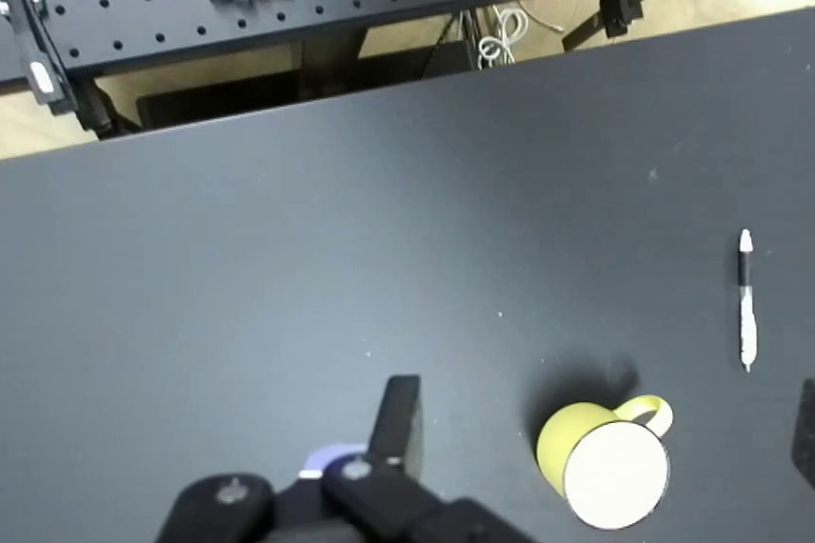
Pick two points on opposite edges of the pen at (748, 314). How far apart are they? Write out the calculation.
Real size: about 14.1 cm
Endpoints: (745, 229), (750, 370)
Size in pixels = sqrt((750 - 745)^2 + (370 - 229)^2) = 141 px
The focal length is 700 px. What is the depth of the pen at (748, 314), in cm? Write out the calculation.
Depth = focal length * real size / size in pixels = 700 * 14.1 / 141 = 70.0 cm
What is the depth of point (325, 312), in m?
0.584
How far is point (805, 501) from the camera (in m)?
0.740
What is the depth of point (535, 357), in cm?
63.9
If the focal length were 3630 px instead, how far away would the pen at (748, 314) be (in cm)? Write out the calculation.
Depth = focal length * real size / size in pixels = 3630 * 14.1 / 141 = 363.0 cm
